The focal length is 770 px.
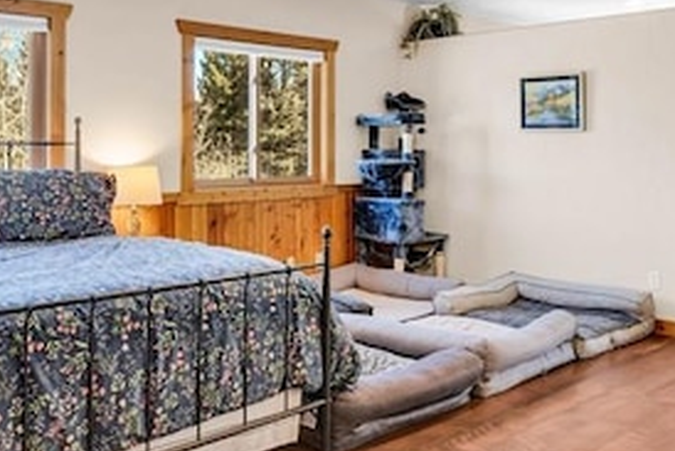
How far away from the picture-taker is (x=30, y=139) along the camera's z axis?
5039mm

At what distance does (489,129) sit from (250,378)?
13.5ft

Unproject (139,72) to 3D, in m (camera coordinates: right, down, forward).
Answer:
(-1.42, -1.11, 5.45)

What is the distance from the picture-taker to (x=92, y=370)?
8.90 feet

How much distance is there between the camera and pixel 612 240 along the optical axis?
588cm

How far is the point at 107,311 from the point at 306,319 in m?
0.94

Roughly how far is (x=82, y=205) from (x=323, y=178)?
8.81ft

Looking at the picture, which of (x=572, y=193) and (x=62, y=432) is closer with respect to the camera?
(x=62, y=432)

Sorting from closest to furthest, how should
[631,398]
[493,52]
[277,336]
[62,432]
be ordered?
[62,432] → [277,336] → [631,398] → [493,52]

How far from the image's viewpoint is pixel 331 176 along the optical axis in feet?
22.4

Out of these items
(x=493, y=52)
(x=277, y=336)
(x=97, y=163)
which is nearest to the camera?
(x=277, y=336)

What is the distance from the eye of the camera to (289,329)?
3338 mm

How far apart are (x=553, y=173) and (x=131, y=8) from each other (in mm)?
3529

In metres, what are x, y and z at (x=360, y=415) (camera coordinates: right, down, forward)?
(0.11, 0.84, 3.56)

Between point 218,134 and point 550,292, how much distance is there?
2.83 m

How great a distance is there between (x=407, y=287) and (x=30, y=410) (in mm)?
3898

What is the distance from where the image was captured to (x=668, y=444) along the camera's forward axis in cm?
361

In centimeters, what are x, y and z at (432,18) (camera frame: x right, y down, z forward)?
(91, -200, 722)

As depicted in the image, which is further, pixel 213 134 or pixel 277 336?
pixel 213 134

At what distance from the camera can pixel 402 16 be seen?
738 cm

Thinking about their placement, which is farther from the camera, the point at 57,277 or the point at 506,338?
the point at 506,338

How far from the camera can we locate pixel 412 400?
378 centimetres

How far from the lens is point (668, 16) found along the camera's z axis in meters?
5.35
